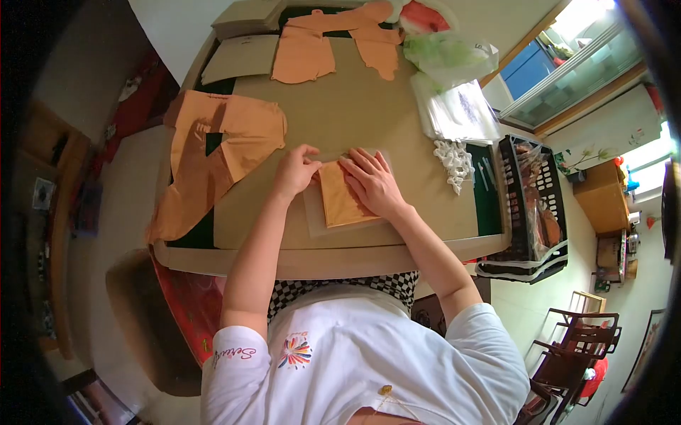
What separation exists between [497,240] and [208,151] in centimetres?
73.8

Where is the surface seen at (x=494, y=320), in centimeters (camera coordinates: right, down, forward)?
(22.6, 16.7, 24.4)

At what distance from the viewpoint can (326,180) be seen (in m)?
0.409

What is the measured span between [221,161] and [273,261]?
244 mm

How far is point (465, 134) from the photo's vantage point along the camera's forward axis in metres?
0.484

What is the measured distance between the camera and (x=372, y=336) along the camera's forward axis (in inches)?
11.06

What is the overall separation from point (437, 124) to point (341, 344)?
0.514m

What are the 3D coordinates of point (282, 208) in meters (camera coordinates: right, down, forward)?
(-0.096, -0.003, 0.321)

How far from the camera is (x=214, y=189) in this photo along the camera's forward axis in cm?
39.0

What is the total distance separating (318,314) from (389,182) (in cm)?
27.3

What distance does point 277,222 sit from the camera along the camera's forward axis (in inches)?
12.63

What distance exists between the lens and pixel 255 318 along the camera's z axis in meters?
0.286

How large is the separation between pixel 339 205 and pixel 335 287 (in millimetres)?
222

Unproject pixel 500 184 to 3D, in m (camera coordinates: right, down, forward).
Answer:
(0.435, -0.074, 0.499)

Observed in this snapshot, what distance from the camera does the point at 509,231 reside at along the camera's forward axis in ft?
1.592

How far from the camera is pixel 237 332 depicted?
23.5 cm

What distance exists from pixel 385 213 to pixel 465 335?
25.3cm

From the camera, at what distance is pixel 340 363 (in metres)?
0.231
